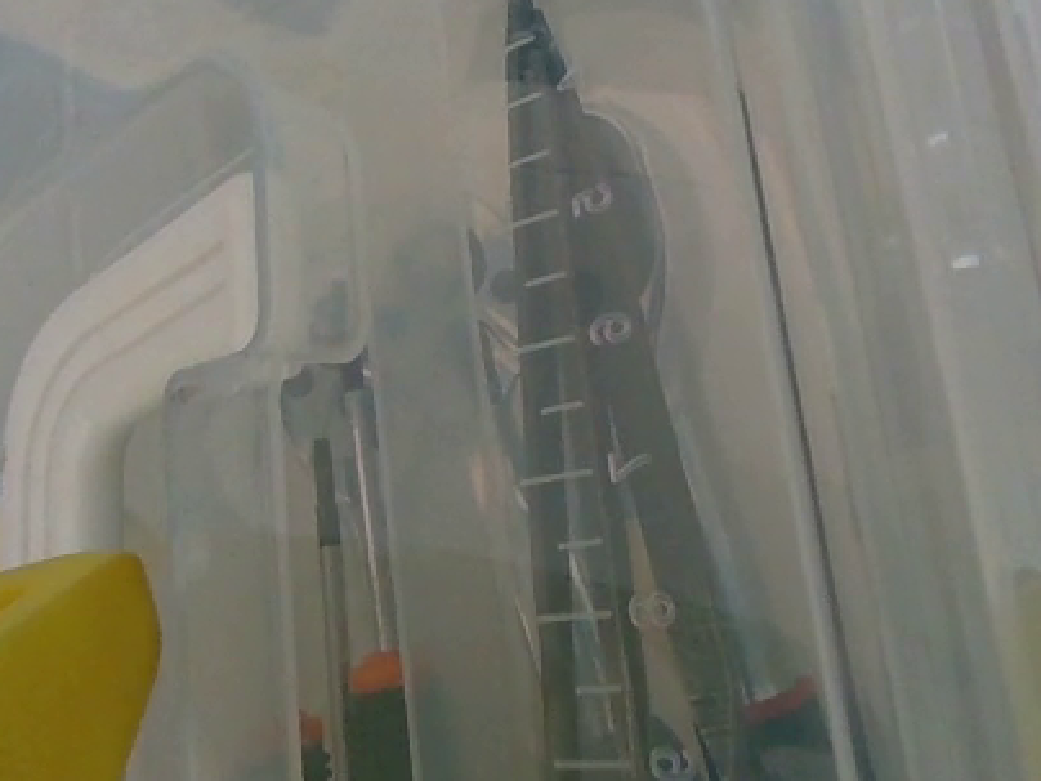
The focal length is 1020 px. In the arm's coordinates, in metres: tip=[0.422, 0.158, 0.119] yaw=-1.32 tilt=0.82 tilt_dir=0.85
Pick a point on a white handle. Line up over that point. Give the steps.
White handle: pixel (124, 375)
Going straight down, the gripper lands at: (938, 523)
Error right in the image ~ -0.060 m
Error up in the image ~ 0.021 m
Image right, in the arm's axes = (cos(yaw), sin(yaw)) = (cos(-1.32), sin(-1.32)) = (0.248, -0.969)
Image up, in the arm's axes = (-sin(yaw), cos(yaw)) = (0.969, 0.248)
Move = error right * image right + error up * image up = -0.060 * (0.248, -0.969) + 0.021 * (0.969, 0.248) = (0.005, 0.063) m
Target = tip + move = (0.422, 0.158) + (0.005, 0.063) = (0.427, 0.221) m
Length of the move = sqrt(0.005**2 + 0.063**2) = 0.063 m
Already lined up (within 0.02 m)? 0.063 >= 0.02, so no
